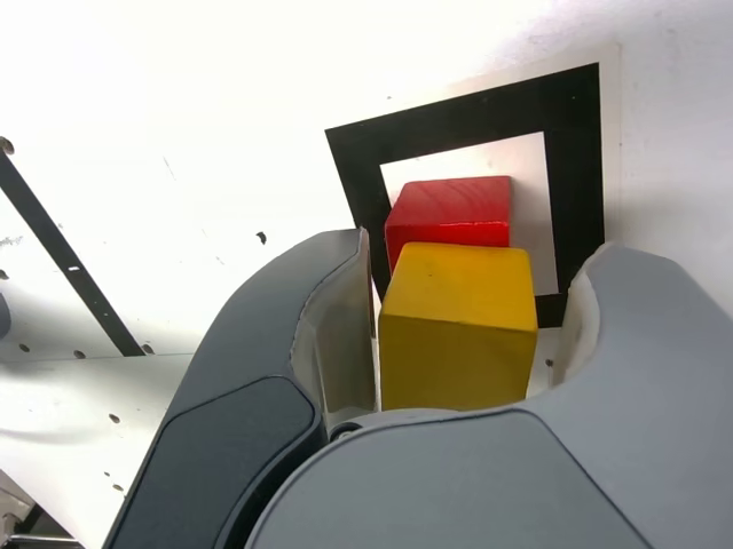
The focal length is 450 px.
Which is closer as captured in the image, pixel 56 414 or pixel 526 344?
pixel 526 344

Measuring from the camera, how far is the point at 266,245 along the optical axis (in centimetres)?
21.5

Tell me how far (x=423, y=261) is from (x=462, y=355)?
3.2cm

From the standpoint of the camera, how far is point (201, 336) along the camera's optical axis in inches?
10.43

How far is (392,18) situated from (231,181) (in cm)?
9.6

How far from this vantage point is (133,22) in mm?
173

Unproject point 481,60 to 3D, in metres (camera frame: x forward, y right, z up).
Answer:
(0.150, 0.040, 0.073)

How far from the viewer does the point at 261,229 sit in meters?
0.211

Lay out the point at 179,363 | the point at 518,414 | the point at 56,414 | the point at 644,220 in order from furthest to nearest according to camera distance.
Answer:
the point at 56,414, the point at 179,363, the point at 644,220, the point at 518,414

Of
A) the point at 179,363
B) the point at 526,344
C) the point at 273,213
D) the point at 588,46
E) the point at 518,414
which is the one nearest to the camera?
the point at 518,414

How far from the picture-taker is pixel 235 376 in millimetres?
76

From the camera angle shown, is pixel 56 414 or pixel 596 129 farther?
pixel 56 414

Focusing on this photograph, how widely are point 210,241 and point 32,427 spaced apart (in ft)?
1.028

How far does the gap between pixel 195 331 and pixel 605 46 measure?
23.9 cm

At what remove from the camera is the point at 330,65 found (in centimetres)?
16.3

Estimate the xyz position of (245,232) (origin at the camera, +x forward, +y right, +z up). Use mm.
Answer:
(215, -56, 20)

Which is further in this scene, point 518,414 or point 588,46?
point 588,46

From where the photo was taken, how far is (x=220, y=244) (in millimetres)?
222

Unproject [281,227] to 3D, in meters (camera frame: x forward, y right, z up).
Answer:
(0.207, -0.038, 0.022)

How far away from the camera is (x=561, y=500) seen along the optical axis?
0.167 feet

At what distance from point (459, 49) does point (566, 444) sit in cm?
13.5

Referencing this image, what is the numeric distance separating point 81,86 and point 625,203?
0.229 meters

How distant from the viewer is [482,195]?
6.21 inches
